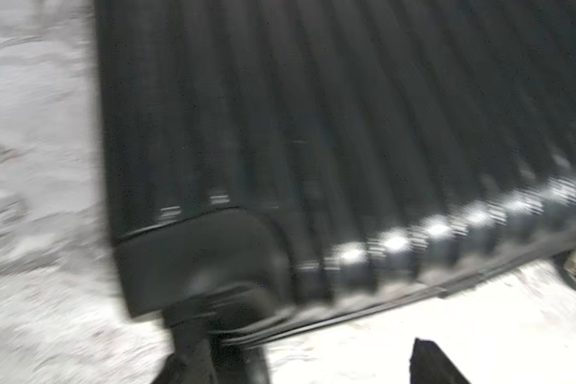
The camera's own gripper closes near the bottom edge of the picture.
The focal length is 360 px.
**Question:** What advance is still needed to bring the fingertips level with the ribbed black hard-shell suitcase seen at [364, 79]?
**Answer:** 0.111 m

**Question:** What move in the plane normal to the approach direction makes the tool tip face the ribbed black hard-shell suitcase seen at [364, 79] head-on?
**Answer:** right 0.023 m and up 0.045 m

